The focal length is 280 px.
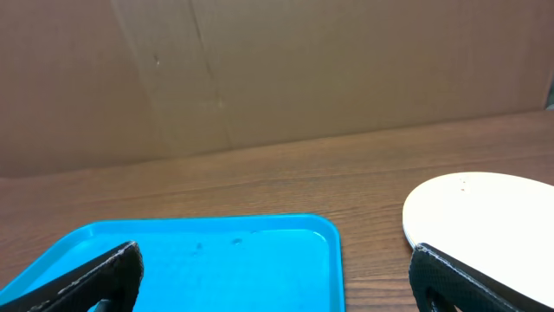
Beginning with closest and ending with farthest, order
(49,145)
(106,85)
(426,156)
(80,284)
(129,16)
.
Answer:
(80,284)
(426,156)
(129,16)
(106,85)
(49,145)

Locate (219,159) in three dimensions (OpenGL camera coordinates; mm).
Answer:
(-123, -9, -630)

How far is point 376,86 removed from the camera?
57.3cm

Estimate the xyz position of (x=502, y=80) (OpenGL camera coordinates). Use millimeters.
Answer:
(448, 147, -546)

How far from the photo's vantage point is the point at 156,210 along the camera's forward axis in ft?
1.590

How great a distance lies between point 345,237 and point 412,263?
0.266 m

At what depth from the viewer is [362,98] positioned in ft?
1.926

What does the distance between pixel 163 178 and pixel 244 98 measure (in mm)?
244

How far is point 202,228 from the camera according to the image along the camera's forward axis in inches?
15.93

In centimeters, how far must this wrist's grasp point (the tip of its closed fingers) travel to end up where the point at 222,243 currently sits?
30.1

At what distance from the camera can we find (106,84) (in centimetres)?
60.9

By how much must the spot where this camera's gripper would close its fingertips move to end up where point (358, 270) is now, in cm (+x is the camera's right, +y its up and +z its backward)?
(9.1, -8.9, -20.5)

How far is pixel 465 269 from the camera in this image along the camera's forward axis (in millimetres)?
72

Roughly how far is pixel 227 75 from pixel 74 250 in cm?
40.4

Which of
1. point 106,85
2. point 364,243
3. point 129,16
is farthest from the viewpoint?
point 106,85

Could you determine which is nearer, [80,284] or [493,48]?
[80,284]

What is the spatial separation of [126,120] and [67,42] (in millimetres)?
190

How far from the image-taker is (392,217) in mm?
363

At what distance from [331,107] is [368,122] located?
0.090 meters

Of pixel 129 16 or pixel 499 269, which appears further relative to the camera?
pixel 129 16

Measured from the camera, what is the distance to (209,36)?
54.9 centimetres

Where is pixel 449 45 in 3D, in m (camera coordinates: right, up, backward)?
(0.331, 0.207, -0.526)

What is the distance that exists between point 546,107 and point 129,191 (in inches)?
33.97

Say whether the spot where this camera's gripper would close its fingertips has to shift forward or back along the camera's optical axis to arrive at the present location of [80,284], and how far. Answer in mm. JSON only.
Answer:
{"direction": "back", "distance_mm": 28}

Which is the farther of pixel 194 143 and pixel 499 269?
pixel 194 143

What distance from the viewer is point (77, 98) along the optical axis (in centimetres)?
63.2

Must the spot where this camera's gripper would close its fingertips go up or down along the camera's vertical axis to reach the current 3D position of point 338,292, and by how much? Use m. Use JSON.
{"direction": "down", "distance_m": 0.096}
